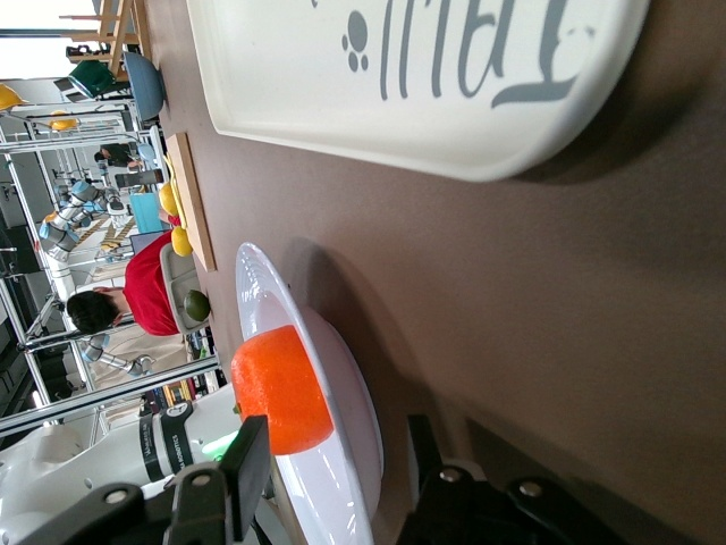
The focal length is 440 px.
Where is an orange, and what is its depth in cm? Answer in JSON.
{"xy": [276, 385], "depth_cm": 20.7}
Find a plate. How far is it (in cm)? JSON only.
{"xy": [331, 479], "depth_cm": 29.3}
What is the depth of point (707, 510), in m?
0.082
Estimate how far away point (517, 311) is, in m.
0.115
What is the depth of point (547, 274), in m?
0.103
